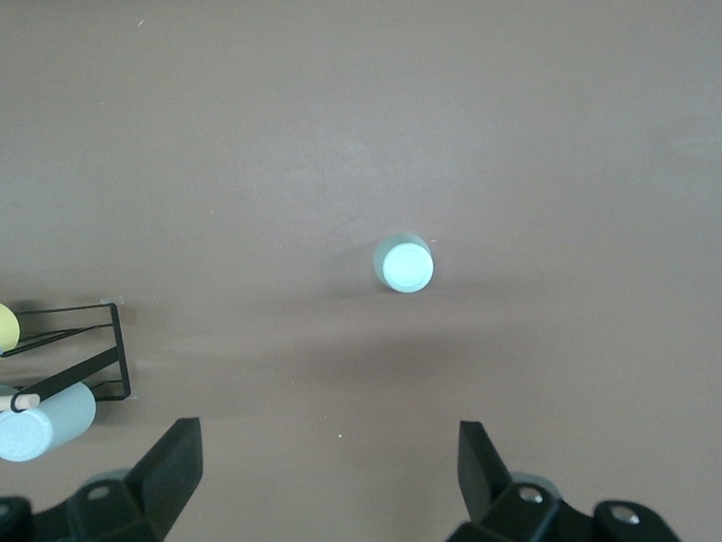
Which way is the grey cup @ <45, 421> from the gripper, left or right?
Left.
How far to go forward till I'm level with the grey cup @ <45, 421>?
26.5 centimetres.
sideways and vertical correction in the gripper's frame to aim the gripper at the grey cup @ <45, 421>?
Left by 30.9 centimetres; down by 12.2 centimetres.
